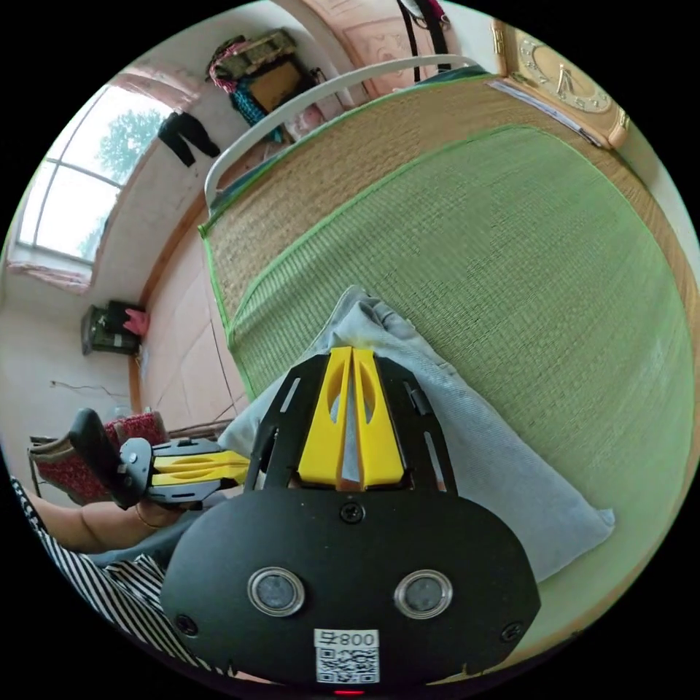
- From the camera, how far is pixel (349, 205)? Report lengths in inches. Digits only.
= 10.2
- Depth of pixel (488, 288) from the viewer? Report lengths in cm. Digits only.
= 19.2
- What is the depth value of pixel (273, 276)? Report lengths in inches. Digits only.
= 11.1
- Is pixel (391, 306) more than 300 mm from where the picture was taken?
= no
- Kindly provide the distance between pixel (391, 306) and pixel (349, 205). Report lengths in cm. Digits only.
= 17.8
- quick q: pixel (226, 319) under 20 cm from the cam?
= no
